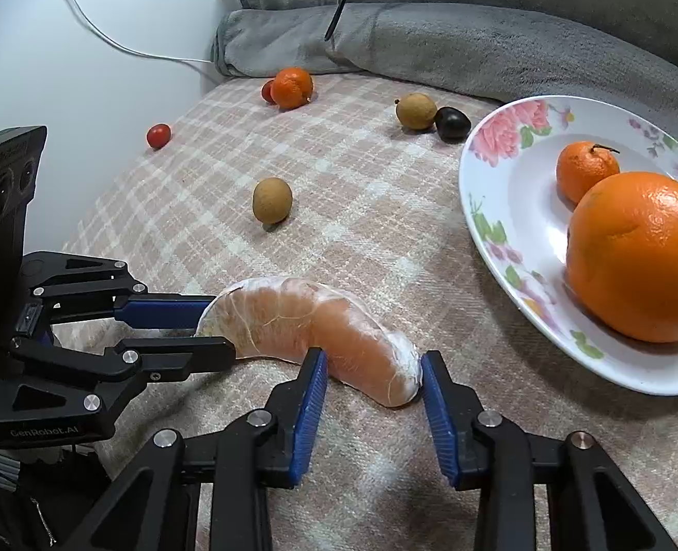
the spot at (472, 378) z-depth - 117 mm
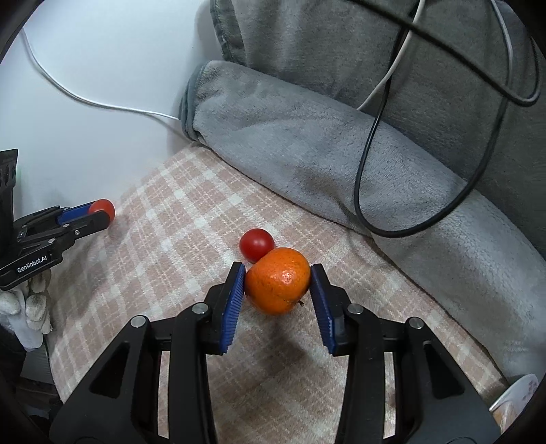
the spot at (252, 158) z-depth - 190 mm
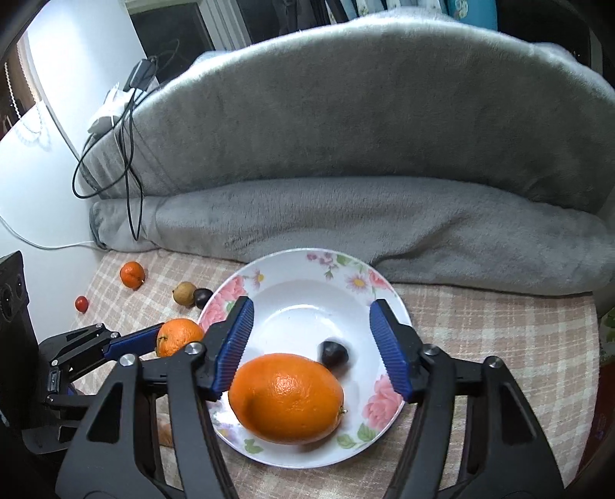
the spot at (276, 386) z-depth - 113 mm
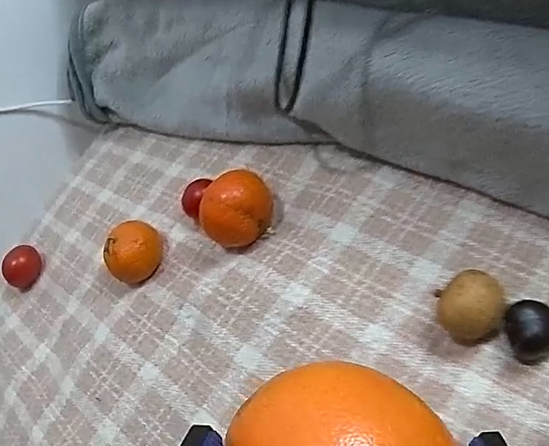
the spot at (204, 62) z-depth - 328 mm
